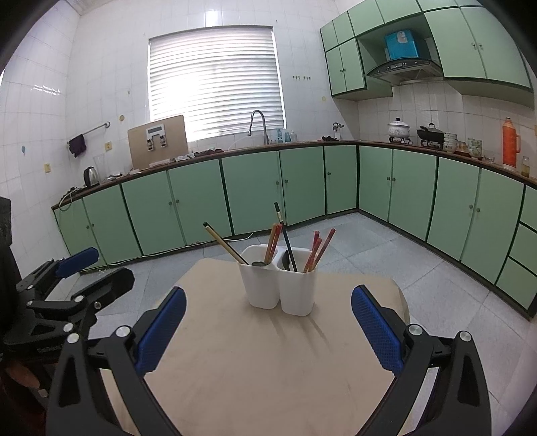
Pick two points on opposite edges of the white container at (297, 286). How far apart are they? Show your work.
True span ~ 6.8 cm
Opposite edges: (279, 284), (316, 279)
Apparent span = sqrt((316 - 279)**2 + (284 - 279)**2) = 37 px
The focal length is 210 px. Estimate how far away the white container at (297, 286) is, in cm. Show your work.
Depth = focal length * true span / apparent span = 210 * 6.8 / 37 = 38.6 cm
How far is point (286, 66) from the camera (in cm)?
184.3
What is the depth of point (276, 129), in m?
2.110
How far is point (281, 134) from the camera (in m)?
2.128
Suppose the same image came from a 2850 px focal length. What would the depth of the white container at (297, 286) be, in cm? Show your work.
Depth = focal length * true span / apparent span = 2850 * 6.8 / 37 = 523.8 cm
